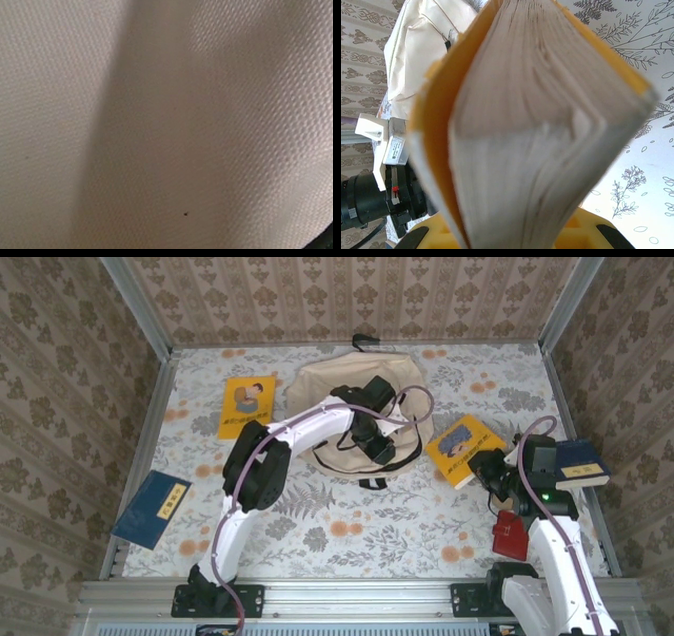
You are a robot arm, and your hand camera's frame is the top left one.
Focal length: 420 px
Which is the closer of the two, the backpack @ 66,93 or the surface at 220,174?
The surface at 220,174
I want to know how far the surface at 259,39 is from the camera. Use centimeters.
Approx. 8.3 cm
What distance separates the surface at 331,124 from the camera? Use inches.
Approx. 3.1 in
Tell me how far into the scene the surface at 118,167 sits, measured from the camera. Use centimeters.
Approx. 11.6 cm
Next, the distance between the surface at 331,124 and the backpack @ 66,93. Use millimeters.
Approx. 70 mm
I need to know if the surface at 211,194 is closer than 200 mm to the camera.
Yes
